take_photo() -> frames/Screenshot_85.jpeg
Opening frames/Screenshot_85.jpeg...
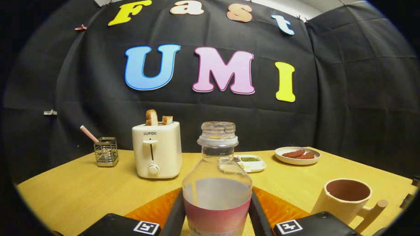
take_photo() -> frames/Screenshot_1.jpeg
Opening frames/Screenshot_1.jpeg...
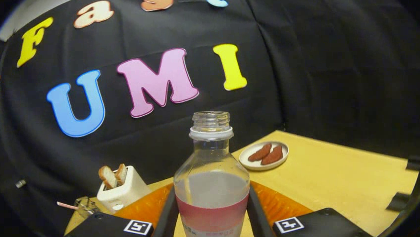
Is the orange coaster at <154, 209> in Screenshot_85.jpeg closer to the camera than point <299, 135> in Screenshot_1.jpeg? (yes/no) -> Yes.
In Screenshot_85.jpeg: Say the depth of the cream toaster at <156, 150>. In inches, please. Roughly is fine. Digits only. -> 13
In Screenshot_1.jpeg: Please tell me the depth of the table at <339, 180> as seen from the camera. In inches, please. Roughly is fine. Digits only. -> 13
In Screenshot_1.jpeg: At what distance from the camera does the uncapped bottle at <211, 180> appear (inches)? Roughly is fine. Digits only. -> 4
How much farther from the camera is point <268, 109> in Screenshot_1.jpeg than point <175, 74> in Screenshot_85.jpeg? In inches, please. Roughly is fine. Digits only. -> 11
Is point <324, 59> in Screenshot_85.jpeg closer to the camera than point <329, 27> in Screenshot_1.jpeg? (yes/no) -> No.
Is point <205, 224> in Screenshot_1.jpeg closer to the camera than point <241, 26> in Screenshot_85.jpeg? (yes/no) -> Yes.
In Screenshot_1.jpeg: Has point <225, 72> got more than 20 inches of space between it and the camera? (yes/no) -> Yes.
